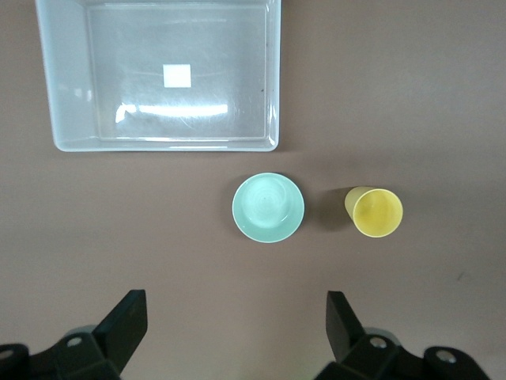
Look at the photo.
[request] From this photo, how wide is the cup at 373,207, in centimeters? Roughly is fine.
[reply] 8 cm
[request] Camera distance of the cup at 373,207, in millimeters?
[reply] 531 mm
